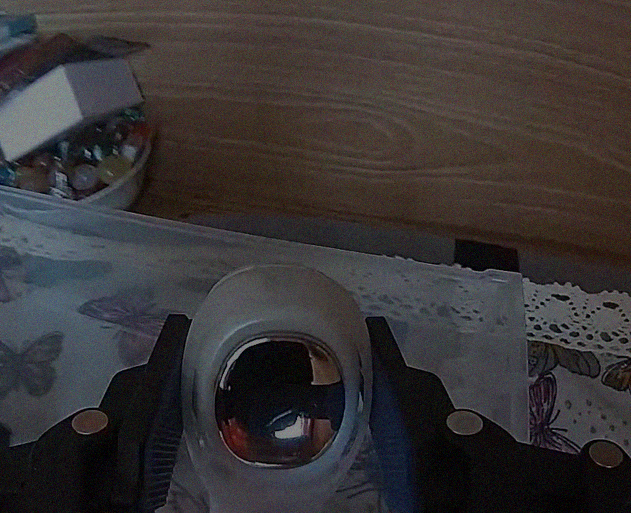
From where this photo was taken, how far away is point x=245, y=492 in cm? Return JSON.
{"value_cm": 10.6}
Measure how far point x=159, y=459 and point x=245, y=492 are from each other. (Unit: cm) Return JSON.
{"value_cm": 3.5}
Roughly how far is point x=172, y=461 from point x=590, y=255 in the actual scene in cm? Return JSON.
{"value_cm": 32.0}
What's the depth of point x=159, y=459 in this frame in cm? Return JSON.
{"value_cm": 8.0}
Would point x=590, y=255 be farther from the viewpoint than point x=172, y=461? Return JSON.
{"value": true}
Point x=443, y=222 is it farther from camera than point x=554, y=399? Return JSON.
{"value": true}
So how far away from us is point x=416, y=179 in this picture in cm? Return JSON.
{"value_cm": 30.4}
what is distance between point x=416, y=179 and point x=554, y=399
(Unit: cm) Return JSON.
{"value_cm": 16.1}
